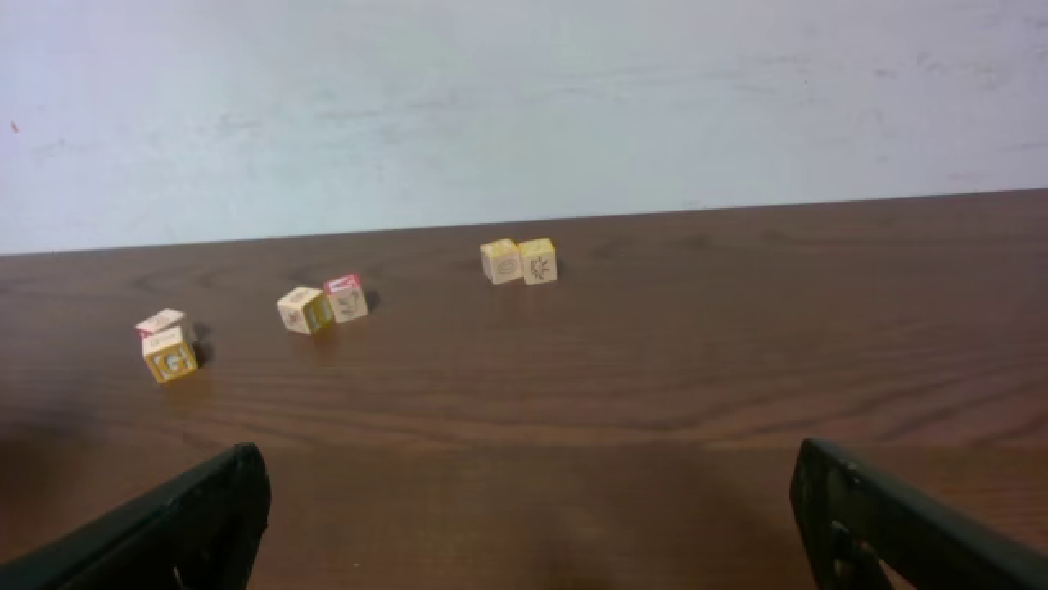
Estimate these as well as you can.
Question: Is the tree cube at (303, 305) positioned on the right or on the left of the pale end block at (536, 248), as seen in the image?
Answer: left

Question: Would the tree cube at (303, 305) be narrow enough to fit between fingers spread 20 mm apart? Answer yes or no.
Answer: no

